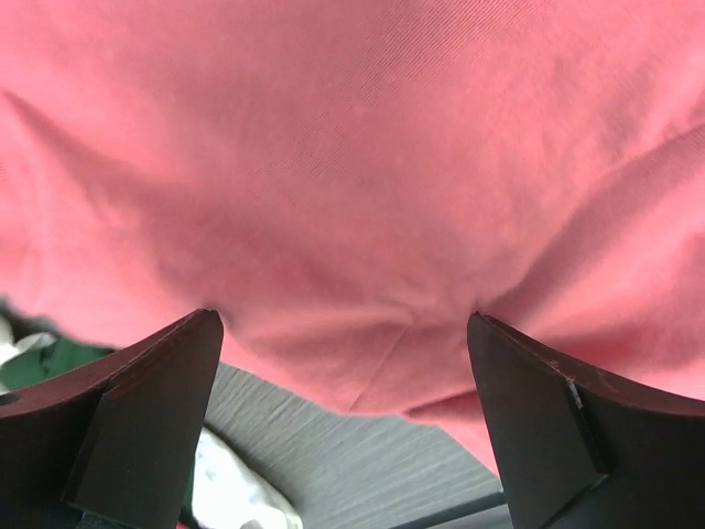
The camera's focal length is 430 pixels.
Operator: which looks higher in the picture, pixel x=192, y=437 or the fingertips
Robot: The fingertips.
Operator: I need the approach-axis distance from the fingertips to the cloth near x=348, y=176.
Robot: 21 mm.
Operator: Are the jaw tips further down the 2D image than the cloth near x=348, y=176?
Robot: Yes.
